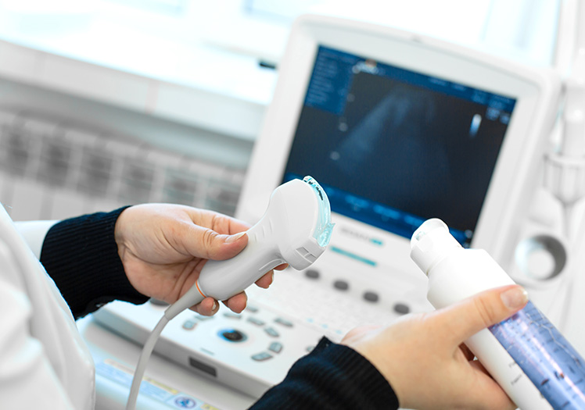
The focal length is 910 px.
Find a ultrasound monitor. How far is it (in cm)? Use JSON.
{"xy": [403, 137], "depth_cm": 103.7}
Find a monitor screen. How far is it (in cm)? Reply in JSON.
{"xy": [397, 143], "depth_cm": 104.0}
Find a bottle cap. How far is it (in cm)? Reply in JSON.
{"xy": [432, 244], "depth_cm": 70.6}
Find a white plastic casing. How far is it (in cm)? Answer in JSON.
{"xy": [270, 242], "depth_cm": 77.1}
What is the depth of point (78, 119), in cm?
139.4
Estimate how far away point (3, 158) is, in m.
1.363
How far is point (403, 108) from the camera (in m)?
1.035
